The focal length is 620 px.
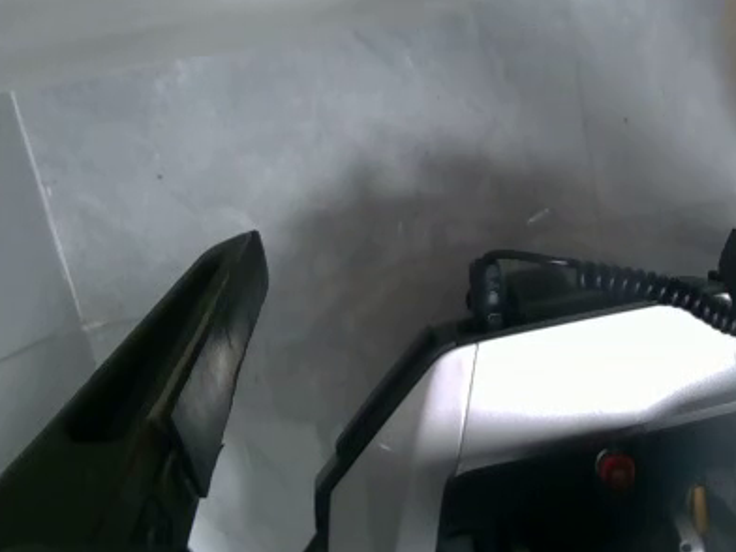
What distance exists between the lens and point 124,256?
0.64 meters

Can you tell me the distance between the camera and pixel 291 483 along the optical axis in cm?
70.5

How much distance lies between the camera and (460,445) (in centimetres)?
43.6

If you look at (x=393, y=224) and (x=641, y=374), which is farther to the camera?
(x=393, y=224)

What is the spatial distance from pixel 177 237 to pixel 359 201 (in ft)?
0.60

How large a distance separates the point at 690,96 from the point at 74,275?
0.65 metres

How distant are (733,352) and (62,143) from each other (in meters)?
0.61

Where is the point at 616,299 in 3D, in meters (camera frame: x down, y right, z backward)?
(0.017, 0.180, -0.425)

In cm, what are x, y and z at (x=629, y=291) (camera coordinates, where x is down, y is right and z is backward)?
(1.2, 19.1, -42.6)

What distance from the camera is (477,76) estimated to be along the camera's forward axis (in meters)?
0.59

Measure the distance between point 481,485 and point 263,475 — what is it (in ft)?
1.10

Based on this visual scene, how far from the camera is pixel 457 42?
0.59m

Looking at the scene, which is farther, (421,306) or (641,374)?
(421,306)

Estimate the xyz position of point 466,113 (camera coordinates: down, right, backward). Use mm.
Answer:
(-162, 99, -603)

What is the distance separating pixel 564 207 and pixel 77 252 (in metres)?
0.49

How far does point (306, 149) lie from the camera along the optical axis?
0.61m

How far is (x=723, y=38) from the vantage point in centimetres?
57.1

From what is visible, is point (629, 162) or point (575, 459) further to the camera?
point (629, 162)

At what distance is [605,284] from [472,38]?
0.942 feet

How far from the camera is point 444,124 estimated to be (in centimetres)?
60.6

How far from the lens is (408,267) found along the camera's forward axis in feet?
2.11
